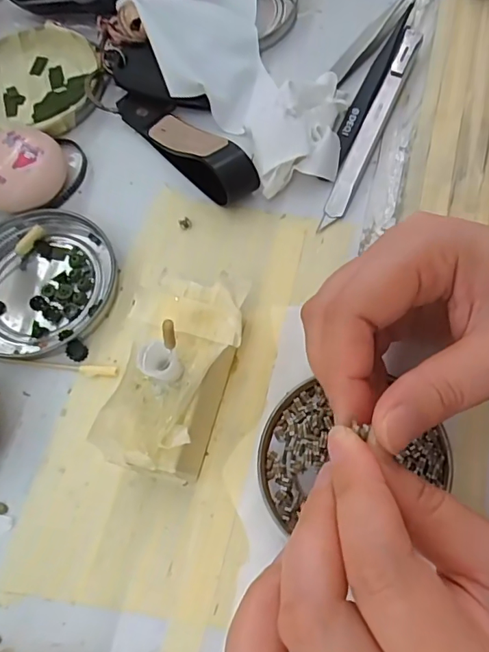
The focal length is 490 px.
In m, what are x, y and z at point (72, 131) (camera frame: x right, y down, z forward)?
(-0.096, -0.112, 0.306)

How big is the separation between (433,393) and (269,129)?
0.169 meters

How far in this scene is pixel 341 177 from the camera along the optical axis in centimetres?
25.8

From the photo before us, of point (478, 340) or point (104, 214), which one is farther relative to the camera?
point (104, 214)

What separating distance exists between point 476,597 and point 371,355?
76 mm

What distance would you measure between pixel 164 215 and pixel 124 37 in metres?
0.106

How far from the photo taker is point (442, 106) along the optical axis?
0.260m

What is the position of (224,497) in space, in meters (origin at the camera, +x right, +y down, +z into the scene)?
(-0.007, 0.074, 0.215)

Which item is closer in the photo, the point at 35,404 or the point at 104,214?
the point at 35,404

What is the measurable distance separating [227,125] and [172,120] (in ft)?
0.101

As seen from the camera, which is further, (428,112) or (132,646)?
(428,112)

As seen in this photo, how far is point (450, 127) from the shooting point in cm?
25.5

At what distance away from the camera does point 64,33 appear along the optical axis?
323 millimetres

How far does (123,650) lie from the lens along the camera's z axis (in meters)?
0.202

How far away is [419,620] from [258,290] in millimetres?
168

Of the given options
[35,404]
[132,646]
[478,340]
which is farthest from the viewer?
[35,404]

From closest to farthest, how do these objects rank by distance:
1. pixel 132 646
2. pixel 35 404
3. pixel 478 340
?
pixel 478 340 → pixel 132 646 → pixel 35 404

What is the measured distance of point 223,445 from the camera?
0.223 meters

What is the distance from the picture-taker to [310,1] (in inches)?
12.42

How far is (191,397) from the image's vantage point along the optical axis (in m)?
0.200

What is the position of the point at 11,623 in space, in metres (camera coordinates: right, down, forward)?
(-0.092, 0.121, 0.214)

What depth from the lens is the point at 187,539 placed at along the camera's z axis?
212mm

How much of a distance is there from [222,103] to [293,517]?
0.716 ft
